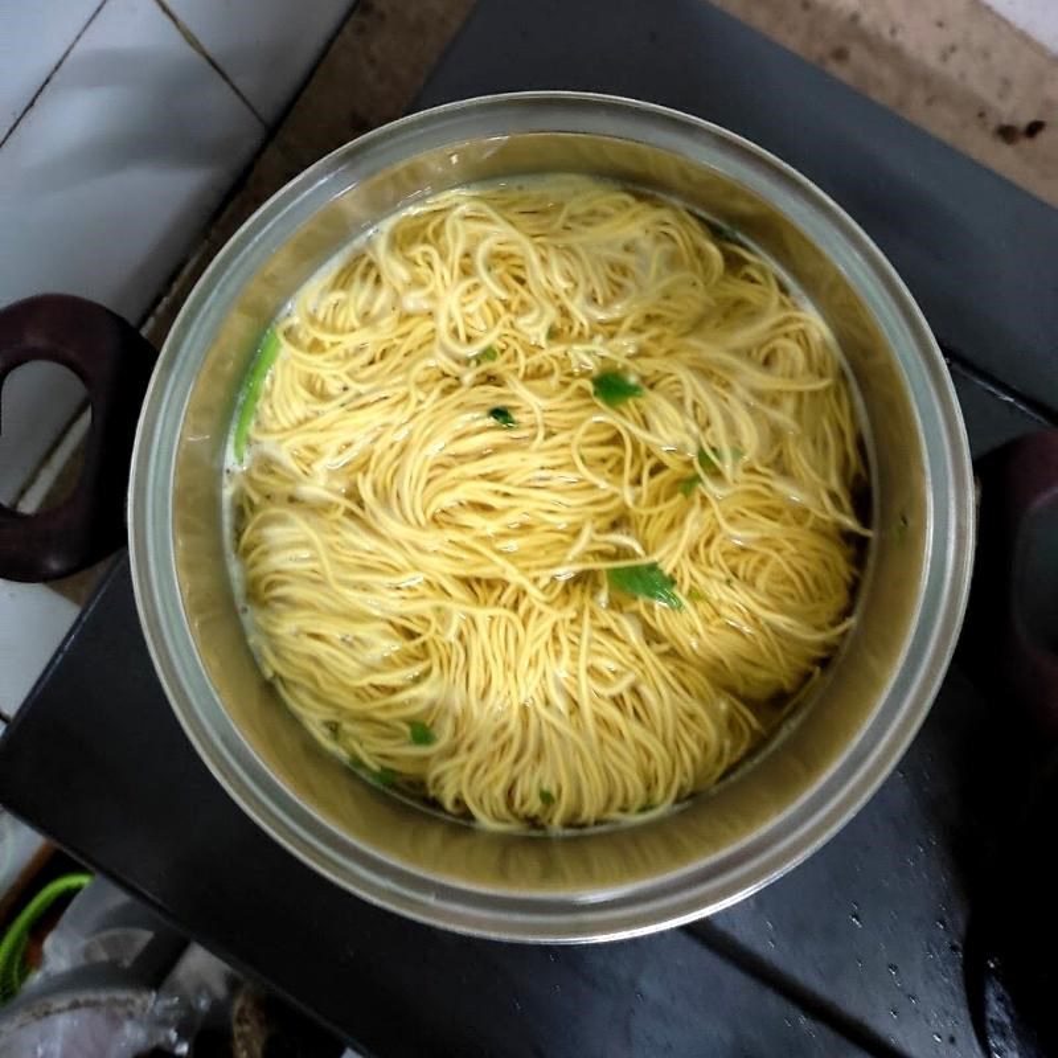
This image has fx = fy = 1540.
Query: What's the range from the camera to the yellow egg noodle? Reply in plain English.
Result: About 39.8 cm.
Query: width check, the stainless steel pot edge vs 8.4 cm: is it wider
Reply YES or NO.
Result: YES.
Query: Grasp planning: width of the yellow egg noodle? Reply in plain English.
Result: My estimate is 16.0 cm.
